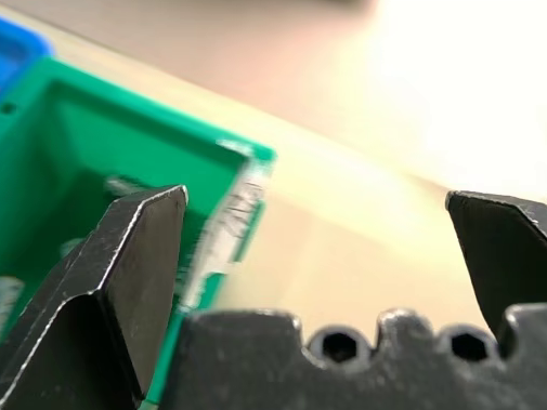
The distance between the lens and point <10, 111> is 19 cm.
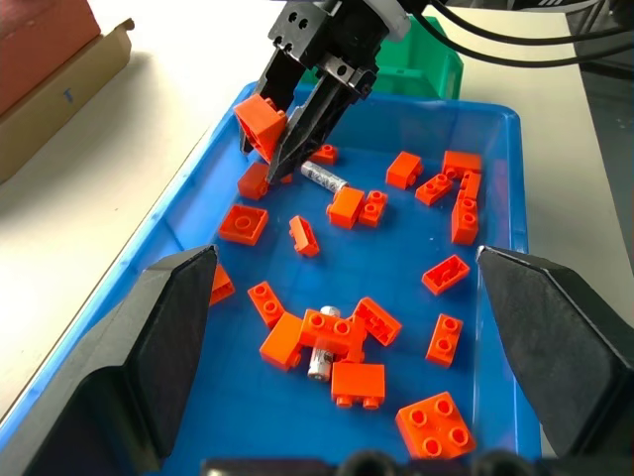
The distance between the lens and point <556, 341> is 7 cm.
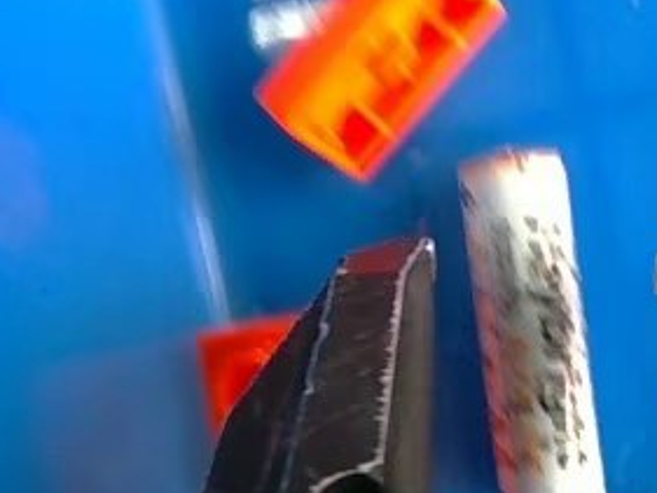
The distance between the lens and point <391, 169> is 14 cm.
